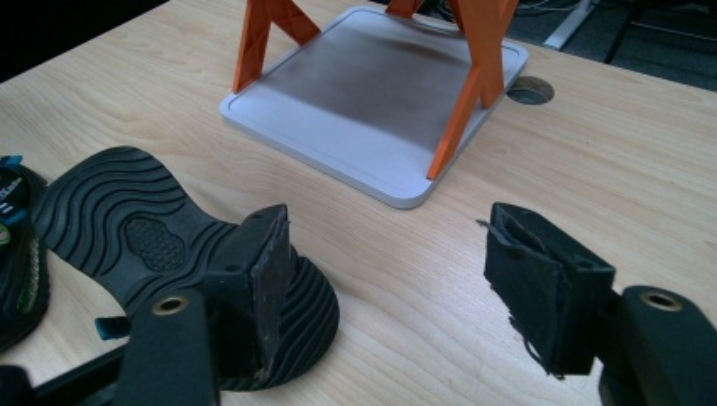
Prompt: What depth does the camera see pixel (563,92) at?
Response: 37.1 cm

Prompt: What's the depth of pixel (509,73) in this frame?
Response: 38.1 cm

Prompt: Do you think pixel (249,276) or pixel (503,381) is closer to the camera?
Response: pixel (249,276)

Prompt: Camera distance of pixel (623,286)?
Response: 24.5 cm

Prompt: Give me the range from the camera to pixel (246,320).
Response: 7.0 cm

Prompt: Would pixel (684,362) be more than 4 cm from the camera in this shot? Write 1 for yes and 0 for no.
Response: 1

Prompt: Give the 3D distance separating pixel (246,320) and pixel (563,92).
Response: 40.3 cm

